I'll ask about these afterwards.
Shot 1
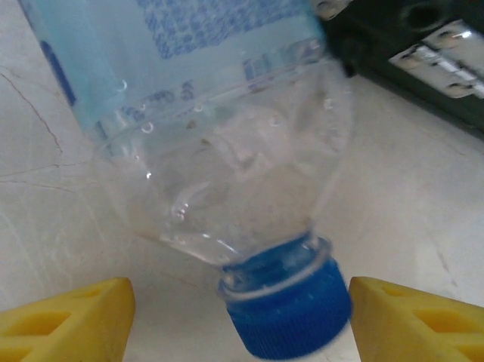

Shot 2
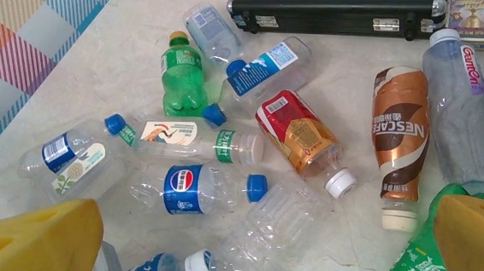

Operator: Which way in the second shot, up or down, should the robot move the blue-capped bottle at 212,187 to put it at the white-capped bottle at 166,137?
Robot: Up.
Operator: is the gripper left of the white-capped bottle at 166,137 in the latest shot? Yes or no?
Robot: No.
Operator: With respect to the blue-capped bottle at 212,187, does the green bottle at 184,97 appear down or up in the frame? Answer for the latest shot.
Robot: Up.
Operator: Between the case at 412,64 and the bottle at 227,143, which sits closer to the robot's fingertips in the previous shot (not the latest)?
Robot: The bottle.
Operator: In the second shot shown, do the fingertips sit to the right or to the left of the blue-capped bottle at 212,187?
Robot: Right.
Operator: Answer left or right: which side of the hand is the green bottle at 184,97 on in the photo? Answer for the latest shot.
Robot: Left.
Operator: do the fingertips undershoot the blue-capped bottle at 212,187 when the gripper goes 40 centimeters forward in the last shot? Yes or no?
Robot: No.
